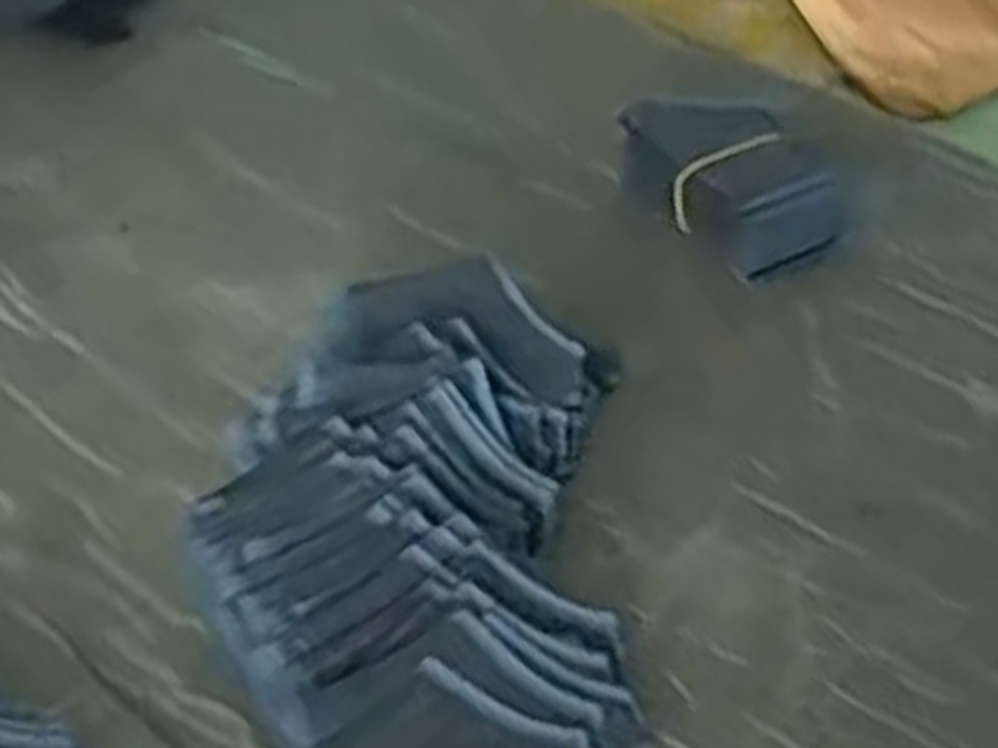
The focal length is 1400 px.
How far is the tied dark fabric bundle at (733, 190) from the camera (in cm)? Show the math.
Endpoints: (640, 100), (820, 255)
Actual span: about 12.7 cm
Span in the image = sqrt((820 - 640)^2 + (255 - 100)^2) = 238 px
Distance = focal length * actual span / span in the image = 1400 * 12.7 / 238 = 74.7 cm
